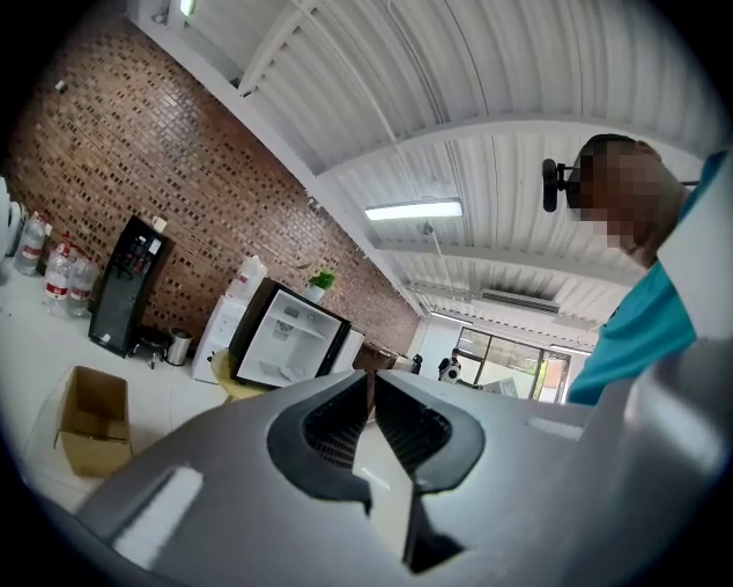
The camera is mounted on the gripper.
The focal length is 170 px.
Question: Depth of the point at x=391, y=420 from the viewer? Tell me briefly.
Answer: About 0.087 m.

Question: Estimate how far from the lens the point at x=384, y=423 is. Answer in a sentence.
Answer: It's roughly 0.093 m from the lens.

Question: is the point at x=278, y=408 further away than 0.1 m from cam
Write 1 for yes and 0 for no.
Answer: 0

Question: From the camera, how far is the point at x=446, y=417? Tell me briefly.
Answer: About 0.055 m from the camera.

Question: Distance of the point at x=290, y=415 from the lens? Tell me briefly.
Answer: Close to 0.060 m.

